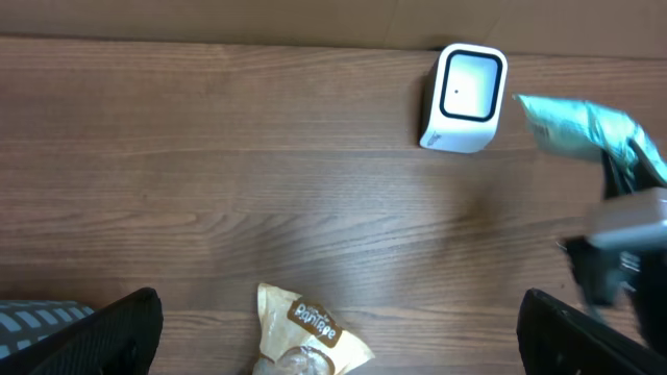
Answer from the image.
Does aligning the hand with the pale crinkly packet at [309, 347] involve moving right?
no
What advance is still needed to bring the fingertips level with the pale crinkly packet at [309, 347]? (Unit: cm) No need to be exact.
Still 19 cm.
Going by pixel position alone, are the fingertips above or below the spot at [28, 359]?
In the camera image, the fingertips are above the spot at [28, 359].
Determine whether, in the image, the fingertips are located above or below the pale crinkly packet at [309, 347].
The fingertips appear above the pale crinkly packet at [309, 347] in the image.
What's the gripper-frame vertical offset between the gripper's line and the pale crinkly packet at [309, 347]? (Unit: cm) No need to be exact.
Move 26 cm down.
